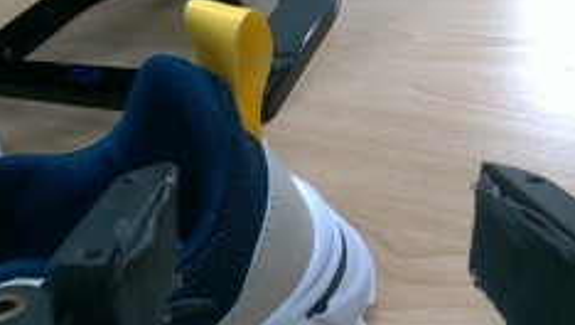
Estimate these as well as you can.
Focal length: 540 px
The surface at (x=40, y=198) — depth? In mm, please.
That's 158 millimeters.
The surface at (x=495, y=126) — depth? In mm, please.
That's 256 millimeters.
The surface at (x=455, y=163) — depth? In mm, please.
That's 243 millimeters.
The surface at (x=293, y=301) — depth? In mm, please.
That's 162 millimeters.
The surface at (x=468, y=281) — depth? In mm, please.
That's 198 millimeters.
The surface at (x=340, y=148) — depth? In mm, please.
That's 265 millimeters.
